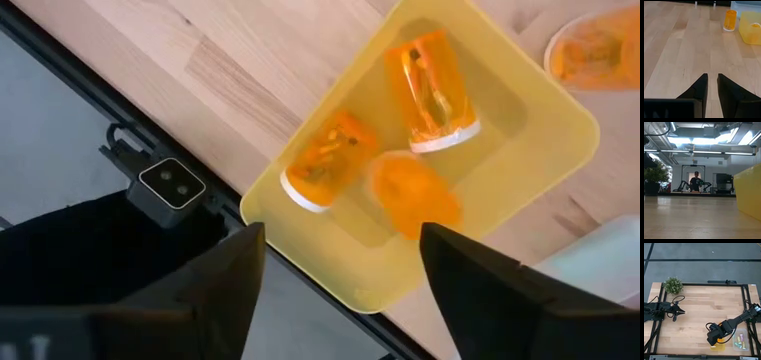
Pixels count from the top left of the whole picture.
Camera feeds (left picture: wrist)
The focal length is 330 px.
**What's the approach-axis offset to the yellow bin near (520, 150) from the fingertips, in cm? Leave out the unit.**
12.9

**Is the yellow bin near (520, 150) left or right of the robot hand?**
right

